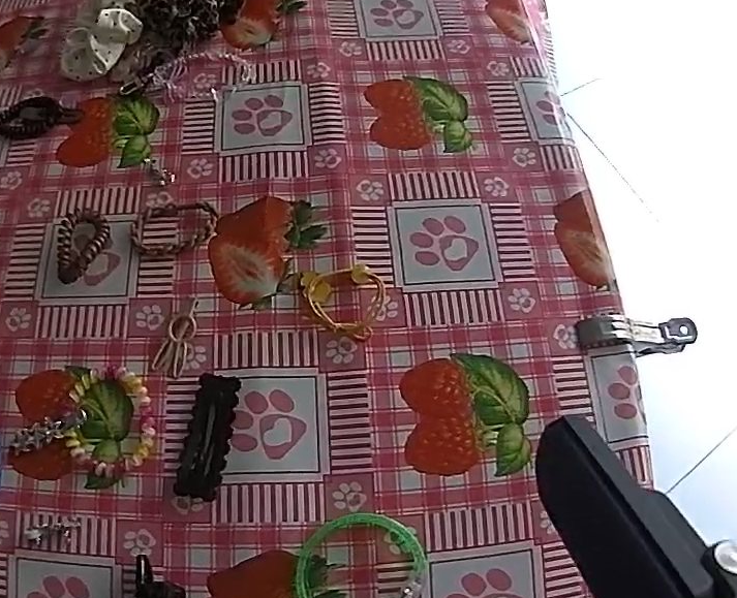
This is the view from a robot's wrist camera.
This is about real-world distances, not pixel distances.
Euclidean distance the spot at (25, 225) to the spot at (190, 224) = 5.2 inches
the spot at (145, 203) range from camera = 17.5 inches
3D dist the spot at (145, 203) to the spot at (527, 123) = 12.3 inches
